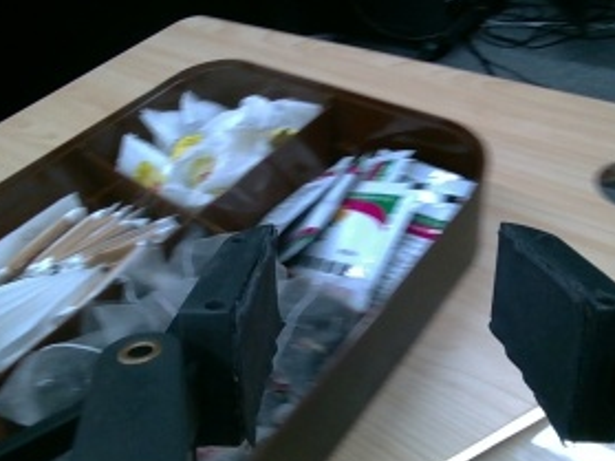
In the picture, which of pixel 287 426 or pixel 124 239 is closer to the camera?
pixel 287 426

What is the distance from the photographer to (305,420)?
0.181 metres

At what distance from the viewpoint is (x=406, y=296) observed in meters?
0.210

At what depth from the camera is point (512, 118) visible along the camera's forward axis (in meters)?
0.357

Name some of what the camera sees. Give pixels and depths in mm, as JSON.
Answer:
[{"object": "printed packets", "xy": [364, 219], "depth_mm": 250}]

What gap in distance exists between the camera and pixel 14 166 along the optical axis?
445mm

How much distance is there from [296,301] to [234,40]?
0.421 m

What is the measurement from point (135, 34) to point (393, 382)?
1.293 meters

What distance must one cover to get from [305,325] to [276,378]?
0.080ft

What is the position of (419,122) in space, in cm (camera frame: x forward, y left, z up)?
(27.9, -6.7, 6.4)

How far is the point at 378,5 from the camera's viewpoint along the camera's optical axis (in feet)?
4.956

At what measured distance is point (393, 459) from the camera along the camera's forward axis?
212mm

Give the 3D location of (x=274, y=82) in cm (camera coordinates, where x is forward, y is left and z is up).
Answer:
(35.1, 2.3, 10.8)

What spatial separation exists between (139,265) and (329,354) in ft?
0.359

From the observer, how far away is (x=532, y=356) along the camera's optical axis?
0.083 metres

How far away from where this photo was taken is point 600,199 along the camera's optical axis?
0.287 metres

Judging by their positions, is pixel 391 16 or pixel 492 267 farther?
pixel 391 16

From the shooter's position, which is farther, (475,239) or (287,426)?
(475,239)
